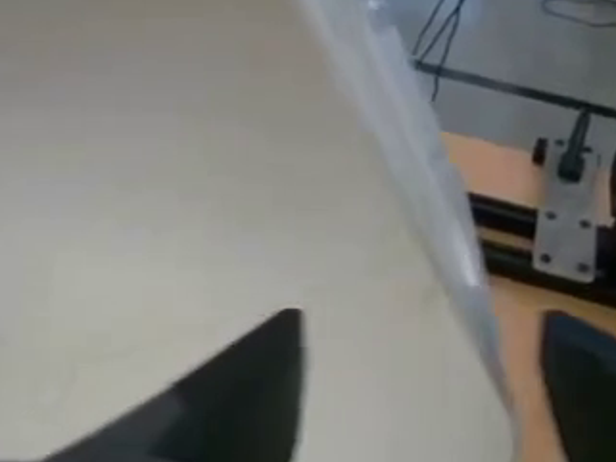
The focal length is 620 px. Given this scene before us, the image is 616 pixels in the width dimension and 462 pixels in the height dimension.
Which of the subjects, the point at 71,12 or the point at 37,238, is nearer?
the point at 71,12

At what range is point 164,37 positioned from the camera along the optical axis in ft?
0.400

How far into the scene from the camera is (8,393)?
16.8 centimetres

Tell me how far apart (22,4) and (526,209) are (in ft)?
1.592

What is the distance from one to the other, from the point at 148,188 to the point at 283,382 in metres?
0.069

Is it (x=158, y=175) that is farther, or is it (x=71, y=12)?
(x=158, y=175)

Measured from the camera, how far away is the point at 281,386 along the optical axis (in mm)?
89

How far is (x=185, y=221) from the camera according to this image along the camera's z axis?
144mm

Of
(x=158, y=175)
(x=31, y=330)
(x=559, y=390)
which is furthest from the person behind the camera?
(x=31, y=330)

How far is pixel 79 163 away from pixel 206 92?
3.7 centimetres

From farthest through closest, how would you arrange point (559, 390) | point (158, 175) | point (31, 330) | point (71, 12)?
point (31, 330) → point (158, 175) → point (71, 12) → point (559, 390)

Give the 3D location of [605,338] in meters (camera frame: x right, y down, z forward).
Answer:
(0.044, 0.016, 0.088)

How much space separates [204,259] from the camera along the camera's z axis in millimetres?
146

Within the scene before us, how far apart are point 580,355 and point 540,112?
6.929 feet

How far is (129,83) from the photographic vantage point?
0.426ft

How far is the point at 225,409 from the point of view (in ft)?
0.234

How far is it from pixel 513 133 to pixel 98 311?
195.4cm

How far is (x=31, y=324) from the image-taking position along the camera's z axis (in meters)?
0.164

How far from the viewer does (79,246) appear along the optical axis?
0.504 feet

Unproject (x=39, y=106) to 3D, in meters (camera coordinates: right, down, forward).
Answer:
(-0.056, -0.026, 0.136)

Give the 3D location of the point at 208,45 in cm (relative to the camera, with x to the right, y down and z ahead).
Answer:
(-1.9, -3.6, 12.1)
